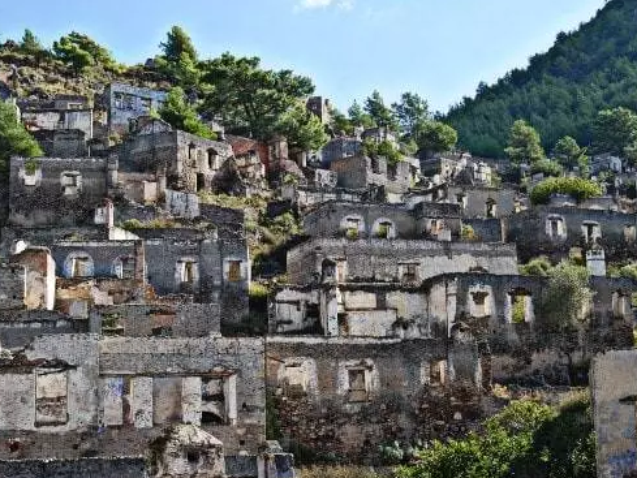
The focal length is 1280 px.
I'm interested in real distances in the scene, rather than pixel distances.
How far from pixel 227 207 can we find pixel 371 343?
21891 mm

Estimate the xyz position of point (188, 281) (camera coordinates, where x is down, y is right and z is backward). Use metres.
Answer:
(1.68, -5.10, -50.18)

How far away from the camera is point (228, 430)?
3776 cm

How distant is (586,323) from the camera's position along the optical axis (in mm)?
47682

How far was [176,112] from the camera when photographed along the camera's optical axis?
7260 cm

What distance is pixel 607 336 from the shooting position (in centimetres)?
4784

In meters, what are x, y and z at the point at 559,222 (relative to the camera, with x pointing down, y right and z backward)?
(-0.81, 11.51, -61.22)

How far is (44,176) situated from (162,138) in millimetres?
7952

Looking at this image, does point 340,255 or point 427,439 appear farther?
point 340,255

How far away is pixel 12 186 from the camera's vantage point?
58.5 meters

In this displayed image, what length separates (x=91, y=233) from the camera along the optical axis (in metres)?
52.1

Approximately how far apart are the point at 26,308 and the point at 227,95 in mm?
35885

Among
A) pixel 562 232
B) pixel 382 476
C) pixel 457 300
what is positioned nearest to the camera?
pixel 382 476

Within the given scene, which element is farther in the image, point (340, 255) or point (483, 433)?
point (340, 255)

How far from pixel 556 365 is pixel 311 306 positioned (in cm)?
918

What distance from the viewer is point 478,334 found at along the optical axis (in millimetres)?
45726

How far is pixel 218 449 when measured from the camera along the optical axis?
2286cm

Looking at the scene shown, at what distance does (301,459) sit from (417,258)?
641 inches

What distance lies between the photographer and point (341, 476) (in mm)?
37322

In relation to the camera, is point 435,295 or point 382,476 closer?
point 382,476

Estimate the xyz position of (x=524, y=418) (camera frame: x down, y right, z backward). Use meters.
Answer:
(5.42, 6.21, -38.71)

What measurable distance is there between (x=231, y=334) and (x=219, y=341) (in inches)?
353

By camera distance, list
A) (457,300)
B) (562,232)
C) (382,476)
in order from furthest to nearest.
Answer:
1. (562,232)
2. (457,300)
3. (382,476)
